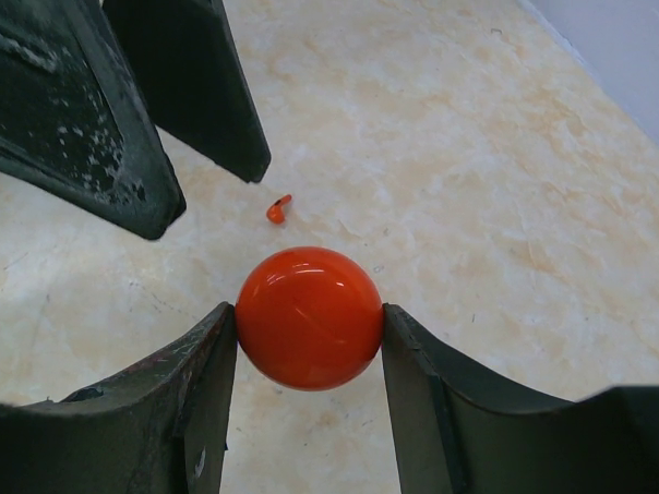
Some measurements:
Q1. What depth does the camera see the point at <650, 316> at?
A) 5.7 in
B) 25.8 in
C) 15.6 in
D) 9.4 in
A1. C

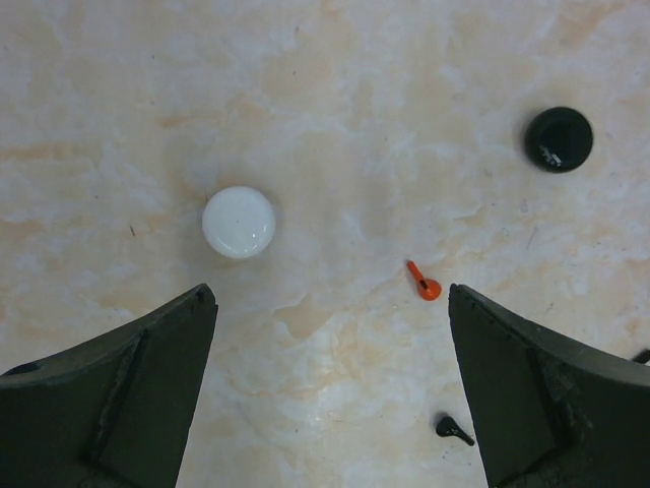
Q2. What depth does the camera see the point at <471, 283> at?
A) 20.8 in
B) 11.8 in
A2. B

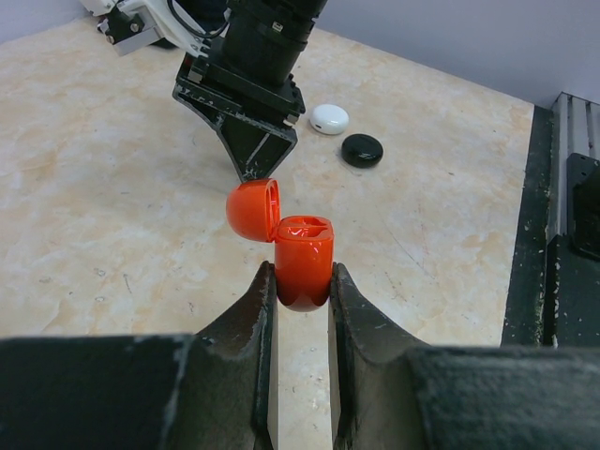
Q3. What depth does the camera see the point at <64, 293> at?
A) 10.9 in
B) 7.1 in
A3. A

